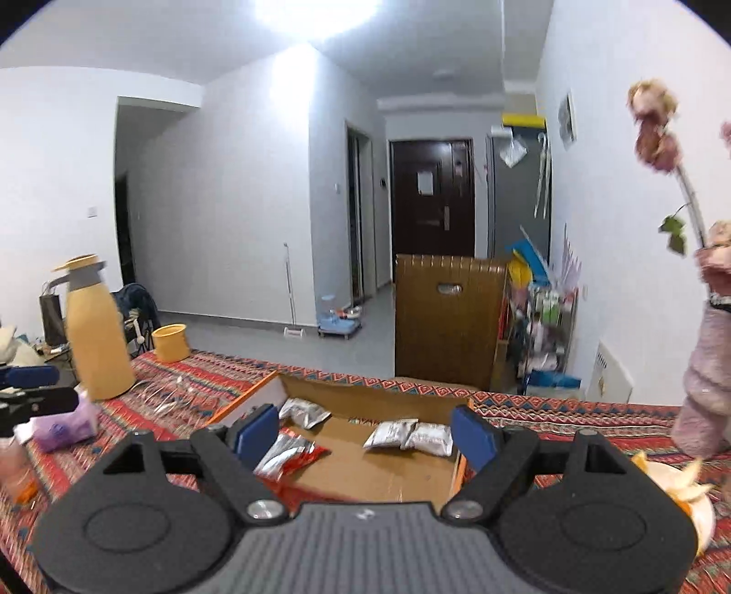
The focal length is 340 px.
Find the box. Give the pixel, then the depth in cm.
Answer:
(364,392), 51.6 cm

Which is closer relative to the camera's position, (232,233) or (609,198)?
(609,198)

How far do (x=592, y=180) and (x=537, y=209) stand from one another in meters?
1.28

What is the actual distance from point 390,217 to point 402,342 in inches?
151.07

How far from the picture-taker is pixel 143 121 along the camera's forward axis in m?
2.99

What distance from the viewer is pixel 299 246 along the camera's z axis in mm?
2849

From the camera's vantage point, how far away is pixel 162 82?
2.18 m

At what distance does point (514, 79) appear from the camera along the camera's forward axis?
2.53 meters

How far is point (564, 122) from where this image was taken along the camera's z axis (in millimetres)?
1582

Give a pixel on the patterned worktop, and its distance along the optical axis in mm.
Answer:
[205,384], 661 mm

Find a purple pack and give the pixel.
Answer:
[63, 425]

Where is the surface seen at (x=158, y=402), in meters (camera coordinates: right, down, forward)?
(-0.420, 0.145, 0.579)

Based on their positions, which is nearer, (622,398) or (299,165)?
(622,398)

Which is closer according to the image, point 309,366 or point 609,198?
point 609,198

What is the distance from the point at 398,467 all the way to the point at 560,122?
2.33 meters

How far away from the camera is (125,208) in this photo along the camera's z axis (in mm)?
3522

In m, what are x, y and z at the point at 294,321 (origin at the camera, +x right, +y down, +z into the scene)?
(-0.674, -0.074, 3.107)

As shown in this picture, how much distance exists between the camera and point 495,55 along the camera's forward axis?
2.30 m

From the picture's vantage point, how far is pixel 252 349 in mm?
2779

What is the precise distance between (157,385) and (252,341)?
2.38 metres

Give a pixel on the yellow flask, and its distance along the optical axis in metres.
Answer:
(95,333), 0.542 metres
